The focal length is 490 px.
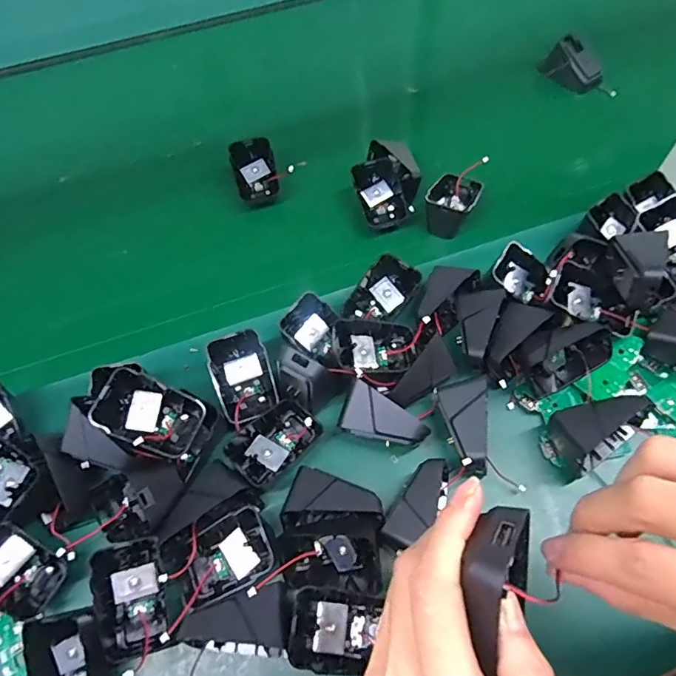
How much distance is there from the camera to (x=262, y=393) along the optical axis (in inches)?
15.66

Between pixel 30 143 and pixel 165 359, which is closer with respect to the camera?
pixel 165 359

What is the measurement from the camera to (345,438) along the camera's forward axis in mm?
383

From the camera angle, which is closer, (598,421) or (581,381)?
(598,421)

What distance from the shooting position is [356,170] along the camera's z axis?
0.491 meters

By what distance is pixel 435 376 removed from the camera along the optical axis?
1.230 ft

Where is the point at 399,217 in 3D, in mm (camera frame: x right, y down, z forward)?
(62, -123, 497)

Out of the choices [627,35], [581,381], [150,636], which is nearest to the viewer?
[150,636]

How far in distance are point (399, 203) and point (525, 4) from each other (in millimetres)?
388

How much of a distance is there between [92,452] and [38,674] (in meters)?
0.137

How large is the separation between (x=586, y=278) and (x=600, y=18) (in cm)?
38.9

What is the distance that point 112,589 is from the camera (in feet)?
1.065

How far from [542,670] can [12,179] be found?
0.669 metres

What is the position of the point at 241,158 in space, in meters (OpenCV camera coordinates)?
(-0.103, -0.191, 0.521)

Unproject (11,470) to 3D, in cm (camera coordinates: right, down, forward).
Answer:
(-23.8, 9.7, 35.7)

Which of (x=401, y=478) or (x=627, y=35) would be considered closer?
(x=401, y=478)

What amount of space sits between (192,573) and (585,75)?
66.1cm

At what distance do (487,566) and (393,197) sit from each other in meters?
0.396

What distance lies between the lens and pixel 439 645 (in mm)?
163

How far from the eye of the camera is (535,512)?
1.164 ft

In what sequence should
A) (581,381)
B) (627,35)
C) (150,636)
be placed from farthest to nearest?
(627,35), (581,381), (150,636)

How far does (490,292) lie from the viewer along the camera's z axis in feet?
1.323

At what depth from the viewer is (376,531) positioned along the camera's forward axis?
32.9cm
